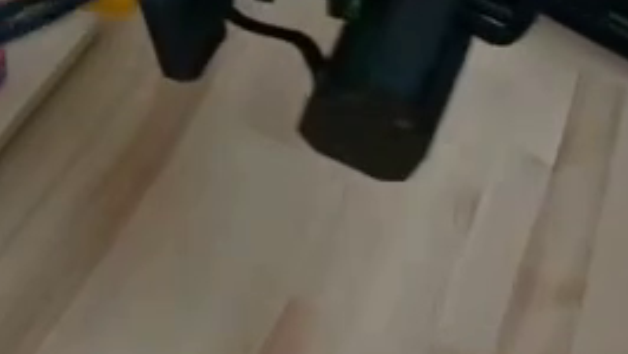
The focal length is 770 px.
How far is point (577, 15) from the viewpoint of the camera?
0.71 meters

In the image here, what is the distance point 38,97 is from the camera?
0.46 m

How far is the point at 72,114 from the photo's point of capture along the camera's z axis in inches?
19.71

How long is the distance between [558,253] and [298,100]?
220mm

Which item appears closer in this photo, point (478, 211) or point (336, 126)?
point (336, 126)

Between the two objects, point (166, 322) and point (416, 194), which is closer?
point (166, 322)

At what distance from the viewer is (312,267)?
1.603 feet

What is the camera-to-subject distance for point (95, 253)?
1.472 feet

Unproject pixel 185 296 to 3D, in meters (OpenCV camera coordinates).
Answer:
(-0.077, 0.071, 0.449)

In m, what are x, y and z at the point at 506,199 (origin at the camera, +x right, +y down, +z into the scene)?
(0.142, 0.018, 0.574)

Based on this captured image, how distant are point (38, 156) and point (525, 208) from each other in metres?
0.34

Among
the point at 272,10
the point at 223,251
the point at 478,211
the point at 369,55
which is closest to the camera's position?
the point at 369,55

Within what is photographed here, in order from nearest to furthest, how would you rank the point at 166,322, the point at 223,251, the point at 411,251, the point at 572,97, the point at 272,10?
1. the point at 166,322
2. the point at 223,251
3. the point at 411,251
4. the point at 272,10
5. the point at 572,97

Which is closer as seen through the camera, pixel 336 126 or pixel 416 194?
pixel 336 126

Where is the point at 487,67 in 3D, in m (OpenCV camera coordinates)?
(0.143, -0.089, 0.652)

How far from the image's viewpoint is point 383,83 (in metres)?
0.31

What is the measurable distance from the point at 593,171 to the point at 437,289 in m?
0.20

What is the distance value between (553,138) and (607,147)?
0.172ft

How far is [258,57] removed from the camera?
0.58 meters

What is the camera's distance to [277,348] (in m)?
0.45

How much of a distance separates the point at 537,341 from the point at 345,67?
28.1 cm

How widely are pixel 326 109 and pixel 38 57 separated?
0.728ft

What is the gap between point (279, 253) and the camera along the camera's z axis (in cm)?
48.7
